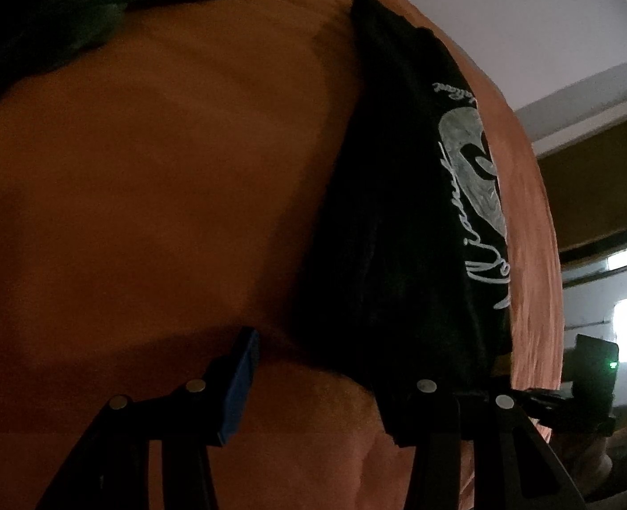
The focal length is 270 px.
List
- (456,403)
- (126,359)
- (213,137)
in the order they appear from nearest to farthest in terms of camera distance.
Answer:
(456,403)
(126,359)
(213,137)

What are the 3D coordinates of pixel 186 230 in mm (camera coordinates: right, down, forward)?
(-61, -12, 122)

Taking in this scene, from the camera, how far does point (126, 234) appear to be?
0.106 meters

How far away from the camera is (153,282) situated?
0.361 feet

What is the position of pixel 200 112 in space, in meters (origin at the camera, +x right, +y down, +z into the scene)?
(-0.064, -0.082, 0.133)

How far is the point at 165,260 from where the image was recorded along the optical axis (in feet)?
0.375

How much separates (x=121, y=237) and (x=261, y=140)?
95 millimetres

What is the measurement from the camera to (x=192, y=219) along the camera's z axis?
0.124 m

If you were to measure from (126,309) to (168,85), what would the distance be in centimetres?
12.8

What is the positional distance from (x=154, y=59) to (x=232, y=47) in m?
0.058

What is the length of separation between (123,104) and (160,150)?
0.137 feet

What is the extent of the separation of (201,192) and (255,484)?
0.159m

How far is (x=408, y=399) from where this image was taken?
69mm

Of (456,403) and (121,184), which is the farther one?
(121,184)

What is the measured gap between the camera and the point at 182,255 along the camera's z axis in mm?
119

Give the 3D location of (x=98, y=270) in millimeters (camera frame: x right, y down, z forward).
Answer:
(-98, 7, 97)

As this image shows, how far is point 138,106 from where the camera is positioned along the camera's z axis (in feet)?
0.373

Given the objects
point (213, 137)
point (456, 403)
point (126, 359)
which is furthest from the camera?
point (213, 137)

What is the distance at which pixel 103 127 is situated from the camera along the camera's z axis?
0.336 ft

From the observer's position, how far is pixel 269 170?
0.150 m

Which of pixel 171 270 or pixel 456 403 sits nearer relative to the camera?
pixel 456 403

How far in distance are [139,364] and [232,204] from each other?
92mm
